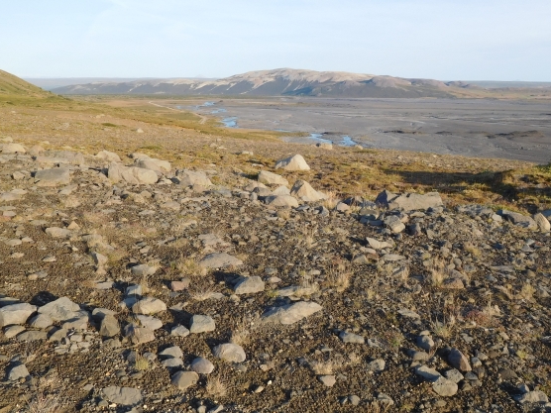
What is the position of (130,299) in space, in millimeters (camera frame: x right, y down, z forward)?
(-2180, 1408, 7177)

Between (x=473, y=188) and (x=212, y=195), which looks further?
(x=473, y=188)

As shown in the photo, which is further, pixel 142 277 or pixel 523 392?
pixel 142 277

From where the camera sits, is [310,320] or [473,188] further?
[473,188]

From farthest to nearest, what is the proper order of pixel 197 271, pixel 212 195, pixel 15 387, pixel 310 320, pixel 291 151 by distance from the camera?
pixel 291 151
pixel 212 195
pixel 197 271
pixel 310 320
pixel 15 387

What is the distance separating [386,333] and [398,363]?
0.75 meters

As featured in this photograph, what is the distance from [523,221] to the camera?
41.0ft

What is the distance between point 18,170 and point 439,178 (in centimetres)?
2296

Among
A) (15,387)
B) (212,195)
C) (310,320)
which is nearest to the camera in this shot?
(15,387)

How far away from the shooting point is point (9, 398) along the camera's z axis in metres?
4.76

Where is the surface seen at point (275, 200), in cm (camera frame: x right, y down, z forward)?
(0, -18, 1380)

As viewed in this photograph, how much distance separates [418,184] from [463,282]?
1915cm

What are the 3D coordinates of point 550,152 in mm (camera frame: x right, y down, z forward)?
(30350, -6024, 48666)

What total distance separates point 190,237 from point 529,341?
6914 mm

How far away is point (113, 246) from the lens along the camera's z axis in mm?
9460

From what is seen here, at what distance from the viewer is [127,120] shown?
64.1 metres

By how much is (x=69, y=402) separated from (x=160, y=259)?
169 inches

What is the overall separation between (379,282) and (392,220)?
12.8 feet

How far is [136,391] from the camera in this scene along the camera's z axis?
198 inches

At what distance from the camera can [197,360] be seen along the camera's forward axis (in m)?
5.64

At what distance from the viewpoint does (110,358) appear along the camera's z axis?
565 cm

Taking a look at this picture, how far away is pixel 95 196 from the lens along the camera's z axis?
13.1 metres

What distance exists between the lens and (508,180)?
24733mm
